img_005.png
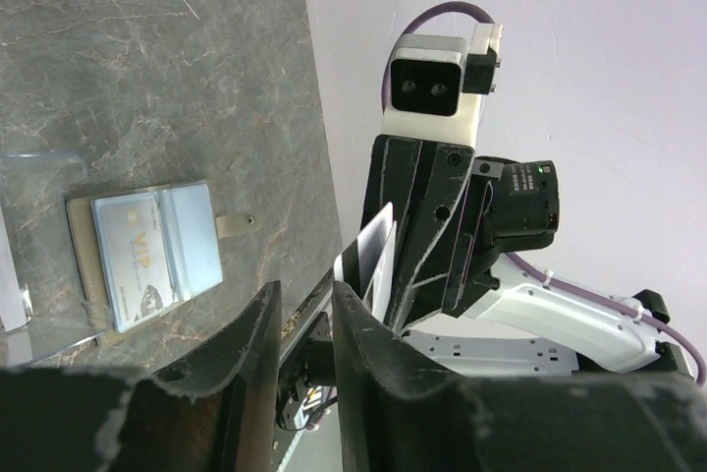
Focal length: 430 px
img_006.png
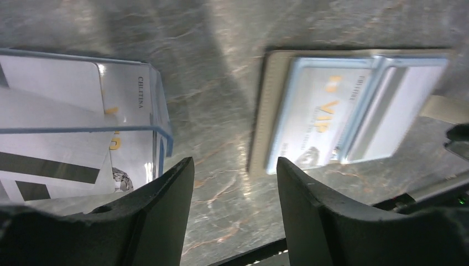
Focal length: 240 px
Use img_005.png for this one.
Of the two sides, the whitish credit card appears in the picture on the left.
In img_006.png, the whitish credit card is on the right.
